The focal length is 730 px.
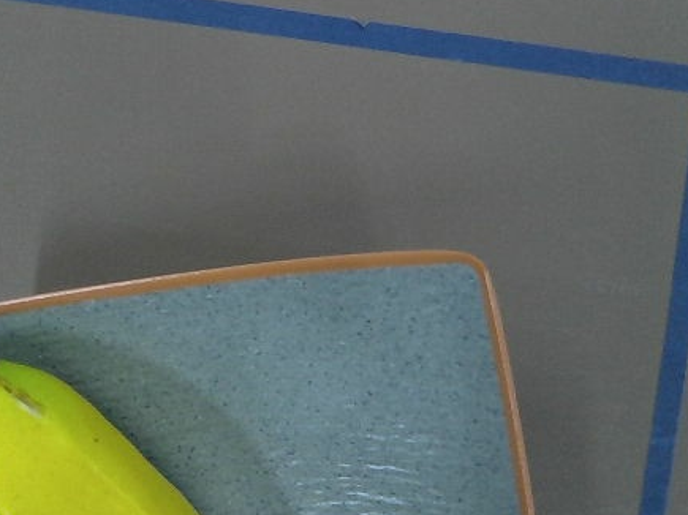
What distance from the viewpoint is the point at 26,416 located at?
0.21 metres

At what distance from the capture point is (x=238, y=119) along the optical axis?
10.73 inches

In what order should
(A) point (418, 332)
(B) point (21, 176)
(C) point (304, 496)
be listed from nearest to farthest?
(A) point (418, 332)
(C) point (304, 496)
(B) point (21, 176)

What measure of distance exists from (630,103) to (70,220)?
0.21 meters

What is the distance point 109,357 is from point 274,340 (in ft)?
0.17

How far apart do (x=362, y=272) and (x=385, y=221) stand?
0.07 meters

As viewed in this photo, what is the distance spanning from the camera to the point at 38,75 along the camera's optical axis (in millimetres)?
270

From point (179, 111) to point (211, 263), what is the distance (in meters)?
0.06

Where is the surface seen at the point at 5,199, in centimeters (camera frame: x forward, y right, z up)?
(27.4, -12.6, 2.2)

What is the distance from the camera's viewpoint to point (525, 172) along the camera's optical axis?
27.6 centimetres

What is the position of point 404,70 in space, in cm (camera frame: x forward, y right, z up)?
(27.2, 2.3, 7.0)

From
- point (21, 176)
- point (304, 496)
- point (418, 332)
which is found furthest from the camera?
point (21, 176)

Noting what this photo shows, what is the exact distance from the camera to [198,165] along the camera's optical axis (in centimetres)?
27.4

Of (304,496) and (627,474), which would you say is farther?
(627,474)

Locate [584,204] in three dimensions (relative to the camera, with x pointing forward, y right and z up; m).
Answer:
(0.278, 0.091, 0.020)

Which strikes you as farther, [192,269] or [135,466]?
[192,269]

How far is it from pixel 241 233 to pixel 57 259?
69 mm

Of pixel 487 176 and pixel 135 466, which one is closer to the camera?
pixel 135 466

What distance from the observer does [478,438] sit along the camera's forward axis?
225 mm

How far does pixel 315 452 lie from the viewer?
242mm

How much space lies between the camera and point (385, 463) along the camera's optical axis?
0.24 m

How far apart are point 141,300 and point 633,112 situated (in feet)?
0.63

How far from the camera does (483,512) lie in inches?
9.03
